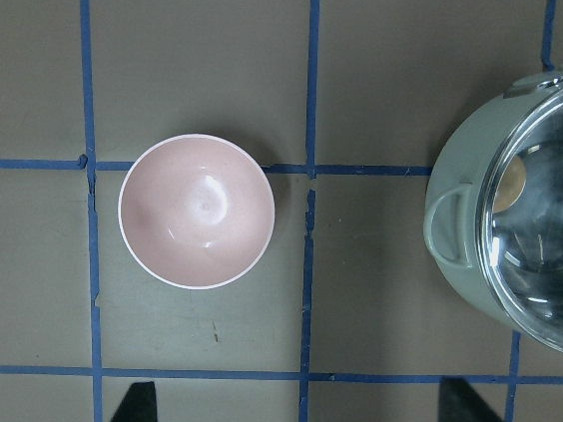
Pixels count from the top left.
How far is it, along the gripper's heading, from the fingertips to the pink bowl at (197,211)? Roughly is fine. 35 cm
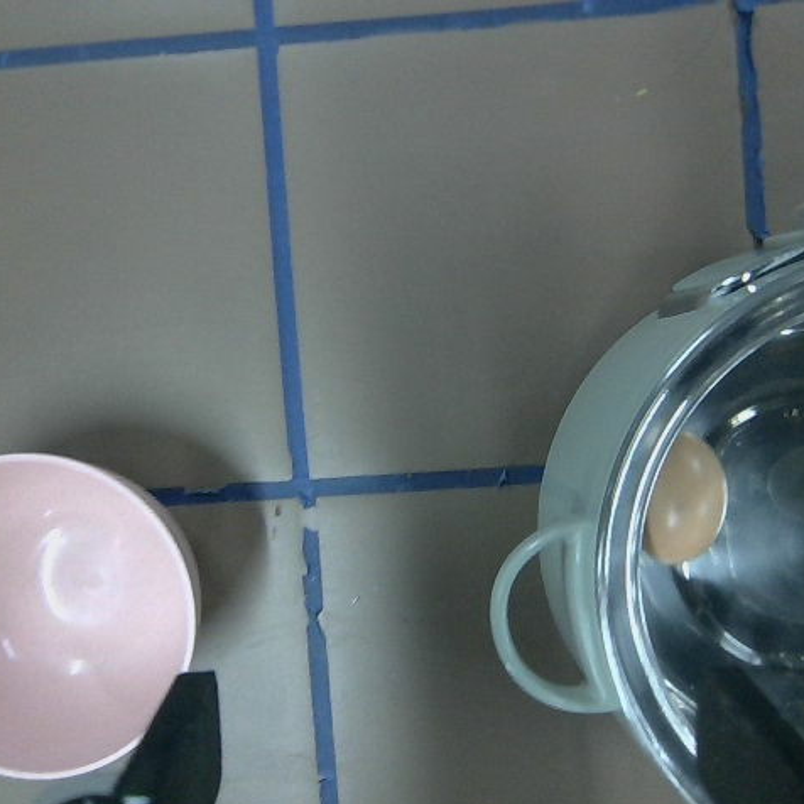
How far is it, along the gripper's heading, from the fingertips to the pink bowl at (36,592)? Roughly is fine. 24 cm
